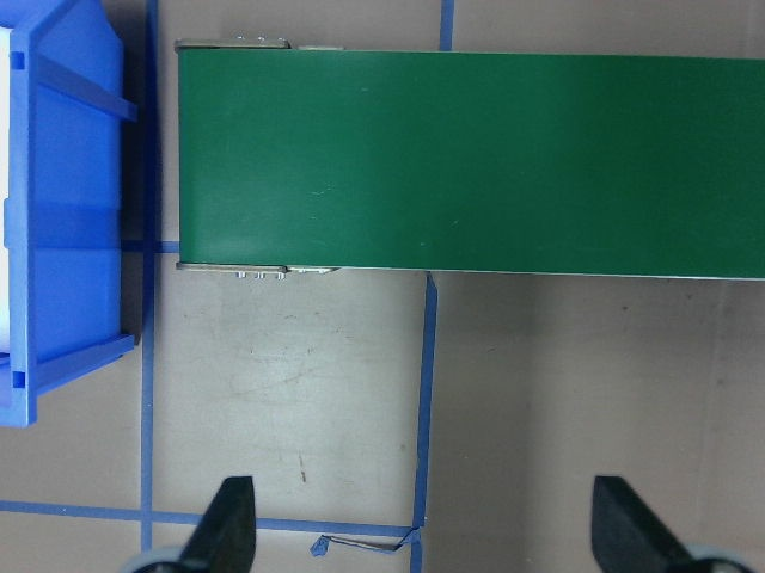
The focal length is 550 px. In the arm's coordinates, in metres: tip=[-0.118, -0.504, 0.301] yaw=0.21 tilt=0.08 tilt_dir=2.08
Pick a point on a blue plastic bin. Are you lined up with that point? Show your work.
Blue plastic bin: at (67, 106)
Going straight down, the gripper lands at: (412, 341)
Error right in the image ≈ -0.229 m
Error up in the image ≈ 0.176 m
Image right, in the arm's axes = (cos(yaw), sin(yaw)) = (cos(0.21), sin(0.21)) = (0.978, 0.208)
Image up, in the arm's axes = (-sin(yaw), cos(yaw)) = (-0.208, 0.978)
Move = error right × image right + error up × image up = -0.229 × (0.978, 0.208) + 0.176 × (-0.208, 0.978) = (-0.261, 0.124) m
New position = tip + move = (-0.118, -0.504) + (-0.261, 0.124) = (-0.379, -0.380) m
Length of the move = √((-0.261)² + 0.124²) = 0.289 m
Lined up (within 0.02 m)? 0.289 ≥ 0.02, so no
